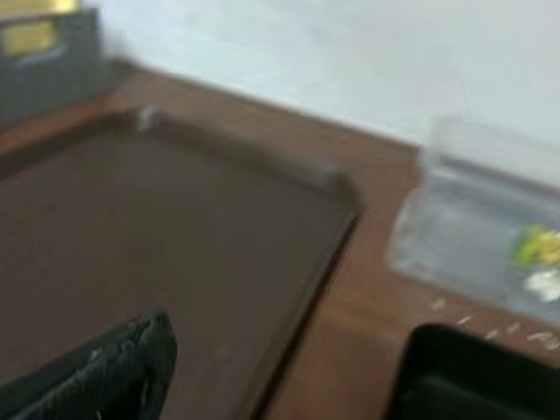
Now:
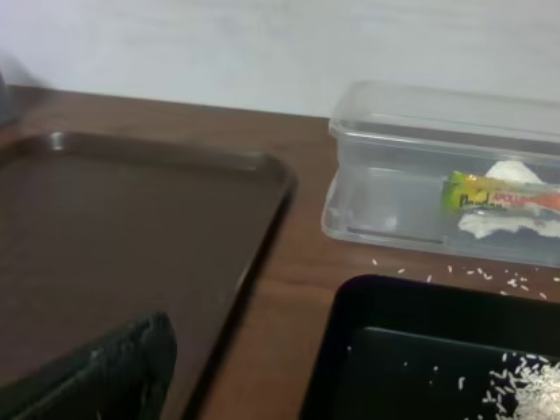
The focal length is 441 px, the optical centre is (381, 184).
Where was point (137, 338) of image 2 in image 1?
on the gripper
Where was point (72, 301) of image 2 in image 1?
[141, 289]
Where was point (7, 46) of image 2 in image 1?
[116, 23]
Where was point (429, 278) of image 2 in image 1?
[490, 335]
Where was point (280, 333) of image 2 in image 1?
[338, 366]
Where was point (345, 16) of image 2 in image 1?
[438, 46]
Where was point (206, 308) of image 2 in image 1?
[267, 323]
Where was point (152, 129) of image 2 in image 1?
[230, 123]
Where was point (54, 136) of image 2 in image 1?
[142, 115]
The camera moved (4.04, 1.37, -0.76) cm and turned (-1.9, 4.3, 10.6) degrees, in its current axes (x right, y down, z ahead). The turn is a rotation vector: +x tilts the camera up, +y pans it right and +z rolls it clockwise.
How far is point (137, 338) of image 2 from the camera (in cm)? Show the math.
Same point in image 1: it moves with the camera, so can't triangulate
Depth ≈ 8.3 cm
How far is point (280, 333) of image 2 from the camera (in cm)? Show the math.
Same point in image 1: (338, 366)
Lens distortion: small
With the camera's turn undone = (338, 366) rotated by (1.9, -4.3, -10.6) degrees = (338, 358)
Parallax in x = 338 - 280 = 58 px
Pixels from centre = 338 - 381 = -43 px
Depth = (focal length × move right - pixels from centre × move ahead) / parallax = (441 × 4.04 - (-43) × (-0.76)) / 58 = (1781.64 - 32.68) / 58 = 1748.96 / 58 = 30.2 cm
